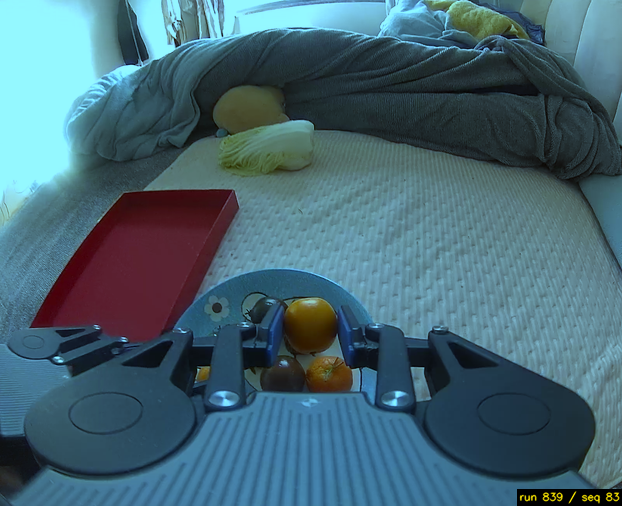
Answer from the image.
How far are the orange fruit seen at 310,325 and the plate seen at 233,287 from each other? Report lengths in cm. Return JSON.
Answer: {"estimate_cm": 18.7}
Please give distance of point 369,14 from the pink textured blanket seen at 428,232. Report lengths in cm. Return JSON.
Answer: {"estimate_cm": 216.8}
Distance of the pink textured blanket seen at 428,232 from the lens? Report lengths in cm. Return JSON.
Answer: {"estimate_cm": 35.5}
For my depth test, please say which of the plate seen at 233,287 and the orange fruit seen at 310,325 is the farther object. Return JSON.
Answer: {"estimate": "plate"}
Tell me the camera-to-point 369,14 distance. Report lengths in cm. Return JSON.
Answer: {"estimate_cm": 165.4}
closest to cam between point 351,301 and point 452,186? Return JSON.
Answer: {"estimate": "point 351,301"}
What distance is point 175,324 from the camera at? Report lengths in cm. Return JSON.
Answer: {"estimate_cm": 27.7}
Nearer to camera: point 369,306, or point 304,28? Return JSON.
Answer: {"estimate": "point 369,306"}
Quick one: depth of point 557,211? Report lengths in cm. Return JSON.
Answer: {"estimate_cm": 35.0}
